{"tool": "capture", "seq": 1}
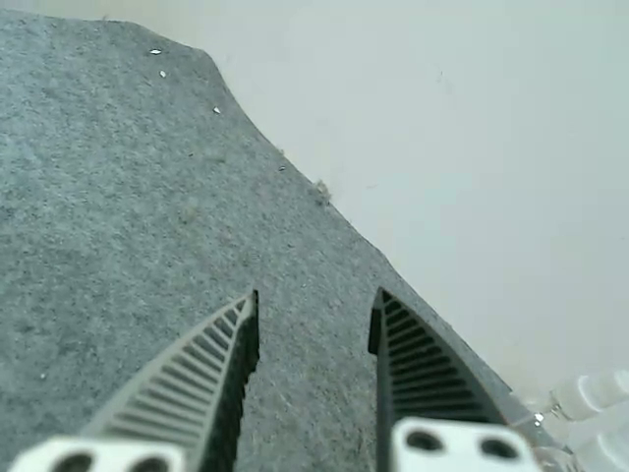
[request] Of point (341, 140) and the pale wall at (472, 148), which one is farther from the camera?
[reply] point (341, 140)
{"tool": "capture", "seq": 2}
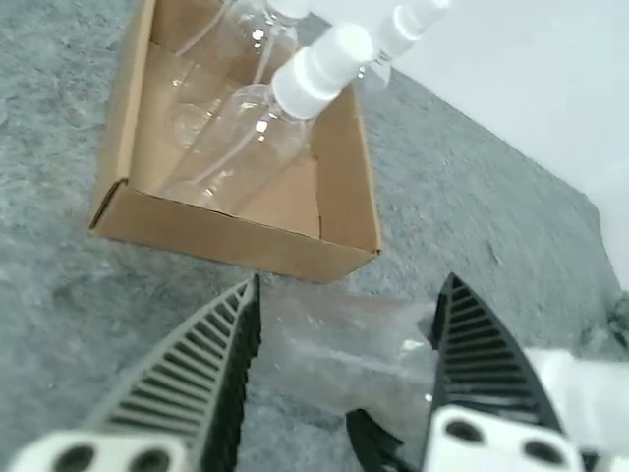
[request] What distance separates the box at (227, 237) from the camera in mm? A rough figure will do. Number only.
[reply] 261
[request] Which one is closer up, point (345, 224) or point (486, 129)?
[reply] point (345, 224)
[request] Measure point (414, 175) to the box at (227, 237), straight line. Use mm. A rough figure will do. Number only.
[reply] 286
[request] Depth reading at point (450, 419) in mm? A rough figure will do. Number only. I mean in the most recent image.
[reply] 75
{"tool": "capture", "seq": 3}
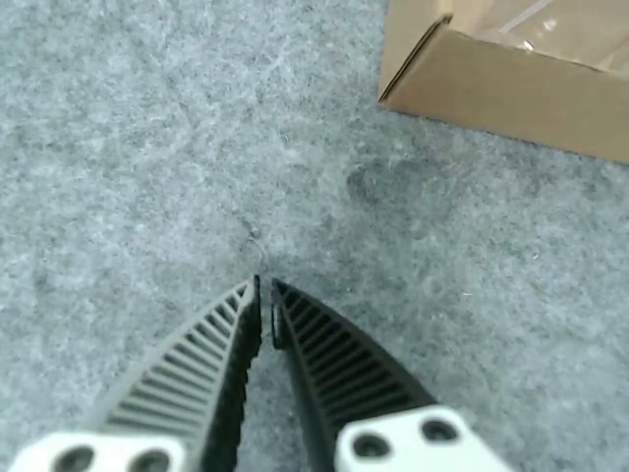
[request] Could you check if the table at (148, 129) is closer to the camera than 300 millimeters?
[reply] Yes.
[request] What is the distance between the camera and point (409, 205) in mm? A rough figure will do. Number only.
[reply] 157
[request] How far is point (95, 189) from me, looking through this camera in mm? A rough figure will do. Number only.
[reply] 144
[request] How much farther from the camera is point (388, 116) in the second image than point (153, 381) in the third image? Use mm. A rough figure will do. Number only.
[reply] 423
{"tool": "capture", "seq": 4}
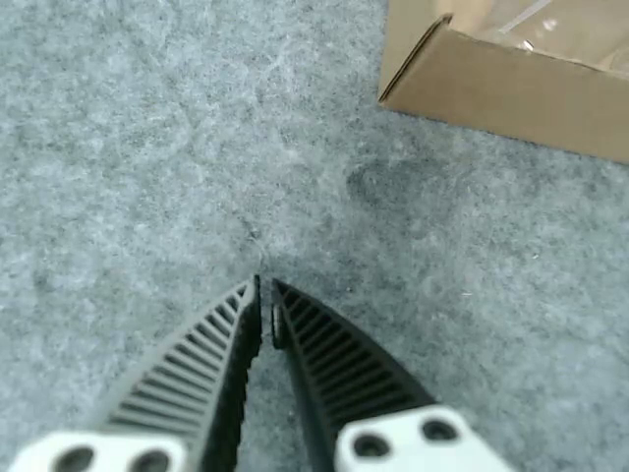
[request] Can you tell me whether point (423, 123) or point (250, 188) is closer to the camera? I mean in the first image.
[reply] point (250, 188)
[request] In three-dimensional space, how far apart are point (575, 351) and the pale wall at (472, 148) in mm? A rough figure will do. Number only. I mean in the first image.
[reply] 223
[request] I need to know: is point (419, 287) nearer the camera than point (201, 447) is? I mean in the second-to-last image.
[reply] No.
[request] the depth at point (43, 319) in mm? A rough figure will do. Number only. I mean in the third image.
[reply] 135
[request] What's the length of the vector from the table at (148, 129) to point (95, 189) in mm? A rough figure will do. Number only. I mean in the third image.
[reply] 26
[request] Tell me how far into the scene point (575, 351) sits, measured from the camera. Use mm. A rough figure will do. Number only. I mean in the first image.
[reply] 437
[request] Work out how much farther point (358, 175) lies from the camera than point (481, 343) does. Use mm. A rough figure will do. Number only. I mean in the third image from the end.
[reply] 251
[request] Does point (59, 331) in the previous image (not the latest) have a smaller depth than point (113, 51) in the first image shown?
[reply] Yes.
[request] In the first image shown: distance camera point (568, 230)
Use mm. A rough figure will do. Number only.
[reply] 418
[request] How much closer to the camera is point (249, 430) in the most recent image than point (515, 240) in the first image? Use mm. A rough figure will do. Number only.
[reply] 304
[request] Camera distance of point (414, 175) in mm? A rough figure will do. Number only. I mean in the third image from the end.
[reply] 486
